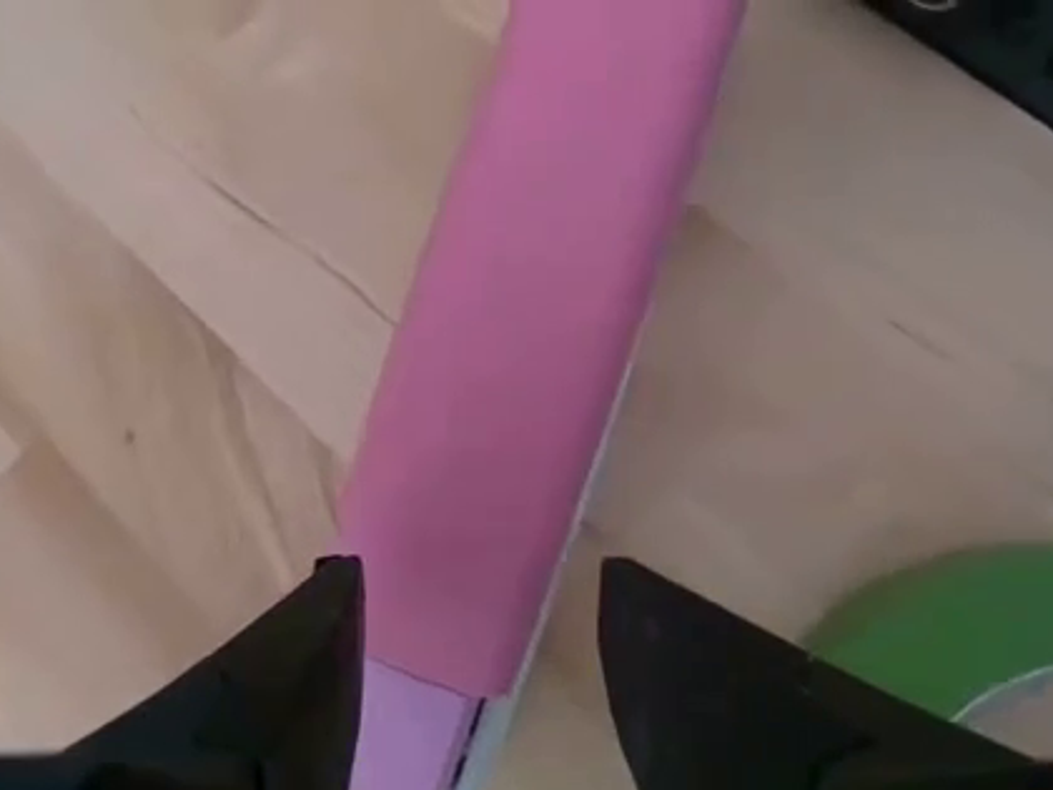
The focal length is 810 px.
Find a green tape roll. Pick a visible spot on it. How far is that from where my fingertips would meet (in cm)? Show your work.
Where the fingertips would meet: pixel (488, 601), depth ≈ 11.0 cm
Green tape roll: pixel (989, 618), depth ≈ 13.5 cm
Ahead = object depth - fingertip depth = 13.5 - 11.0 = 2.5 cm
Right of the fingertips ≈ 8.6 cm
Down from the fingertips ≈ 0.8 cm
Total distance = sqrt(ahead^2 + right^2 + down^2) = sqrt(2.5^2 + 8.6^2 + 0.8^2) = 9.0 cm
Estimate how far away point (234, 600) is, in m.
0.179
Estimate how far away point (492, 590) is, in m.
0.115
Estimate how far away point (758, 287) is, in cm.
17.0
